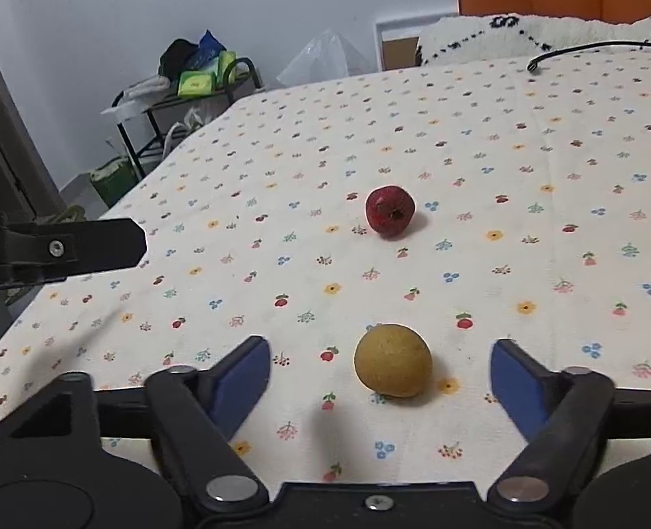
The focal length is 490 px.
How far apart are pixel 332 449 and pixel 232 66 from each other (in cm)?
173.6

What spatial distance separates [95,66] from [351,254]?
7.532ft

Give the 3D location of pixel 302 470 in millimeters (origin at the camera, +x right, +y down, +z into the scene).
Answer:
(-9, 72, 163)

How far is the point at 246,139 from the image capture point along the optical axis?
42.0 centimetres

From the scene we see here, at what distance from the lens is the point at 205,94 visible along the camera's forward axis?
1.694m

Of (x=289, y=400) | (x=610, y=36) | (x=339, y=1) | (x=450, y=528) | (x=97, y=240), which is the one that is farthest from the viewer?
(x=339, y=1)

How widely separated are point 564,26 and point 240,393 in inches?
29.85

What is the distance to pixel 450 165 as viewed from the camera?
0.948 feet

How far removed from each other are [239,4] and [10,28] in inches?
56.10

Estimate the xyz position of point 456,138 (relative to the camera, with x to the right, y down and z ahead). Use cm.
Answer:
(8.6, -8.3, 31.3)

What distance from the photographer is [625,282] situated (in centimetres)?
17.9

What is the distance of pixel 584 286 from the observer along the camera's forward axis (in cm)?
18.5

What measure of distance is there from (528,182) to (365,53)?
5.062ft

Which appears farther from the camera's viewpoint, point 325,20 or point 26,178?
point 26,178

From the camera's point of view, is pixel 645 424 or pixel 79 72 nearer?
pixel 645 424

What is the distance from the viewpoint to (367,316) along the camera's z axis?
0.700 ft

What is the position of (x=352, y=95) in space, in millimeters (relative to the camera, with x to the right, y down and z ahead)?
(23, -153, 431)

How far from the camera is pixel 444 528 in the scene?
0.052 meters

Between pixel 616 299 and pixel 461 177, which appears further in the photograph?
pixel 461 177

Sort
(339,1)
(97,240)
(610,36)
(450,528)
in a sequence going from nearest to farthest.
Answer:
1. (450,528)
2. (97,240)
3. (610,36)
4. (339,1)

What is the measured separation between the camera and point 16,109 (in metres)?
2.139

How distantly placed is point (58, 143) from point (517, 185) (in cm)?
273.5

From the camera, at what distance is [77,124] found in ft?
7.599
